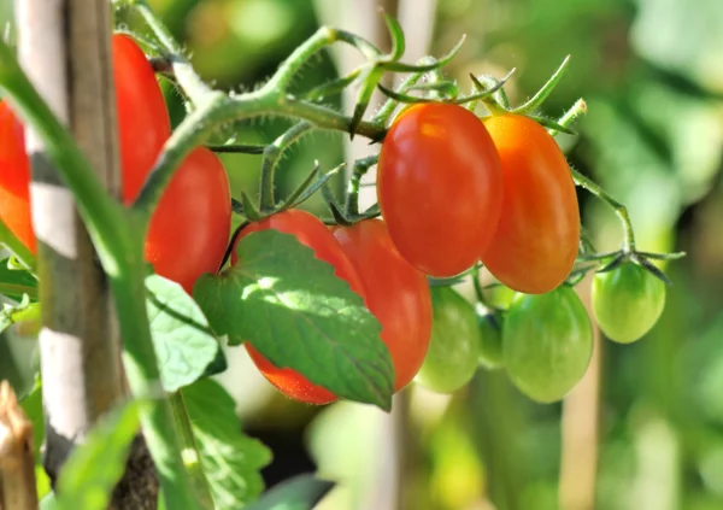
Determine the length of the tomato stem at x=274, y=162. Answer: Approx. 0.8 inches
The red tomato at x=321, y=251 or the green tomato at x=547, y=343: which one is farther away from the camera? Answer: The green tomato
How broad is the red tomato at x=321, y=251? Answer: Approx. 1.1 inches
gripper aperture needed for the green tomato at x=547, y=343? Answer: Approx. 0.9 inches
